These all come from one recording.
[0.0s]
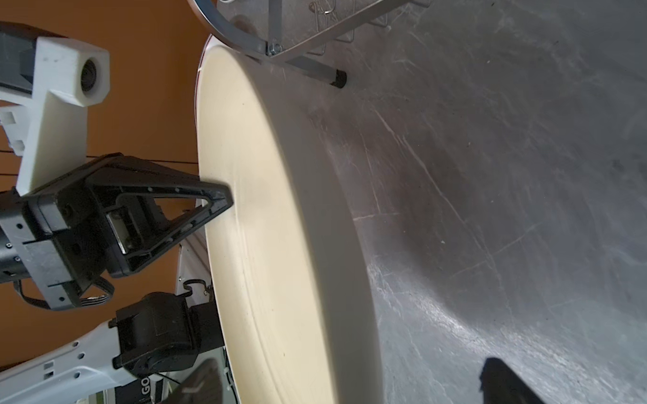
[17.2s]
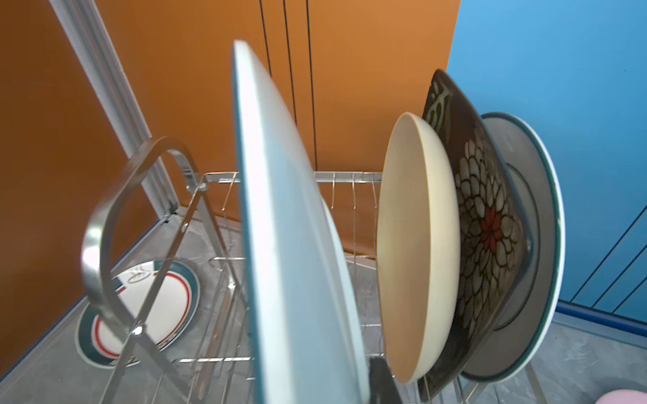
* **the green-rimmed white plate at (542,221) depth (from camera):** 180 millimeters
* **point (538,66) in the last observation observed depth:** 375 millimeters
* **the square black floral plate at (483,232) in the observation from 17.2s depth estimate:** 205 millimeters
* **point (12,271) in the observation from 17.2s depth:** 592 millimeters
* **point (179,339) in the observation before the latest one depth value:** 419 millimeters
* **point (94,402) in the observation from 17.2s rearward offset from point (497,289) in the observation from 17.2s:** 370 millimeters
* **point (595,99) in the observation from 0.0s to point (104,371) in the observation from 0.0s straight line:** 504 millimeters
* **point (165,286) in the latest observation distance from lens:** 670 millimeters
